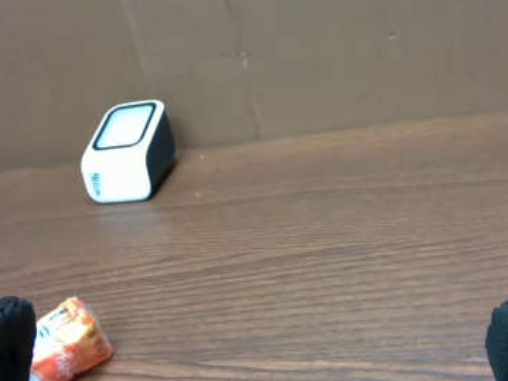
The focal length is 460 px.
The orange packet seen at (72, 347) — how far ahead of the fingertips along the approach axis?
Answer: Around 15.7 cm.
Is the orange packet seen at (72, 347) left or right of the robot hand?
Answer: Left.
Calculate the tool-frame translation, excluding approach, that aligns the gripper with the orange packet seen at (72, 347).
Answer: Left: 13.8 cm, then down: 18.0 cm.
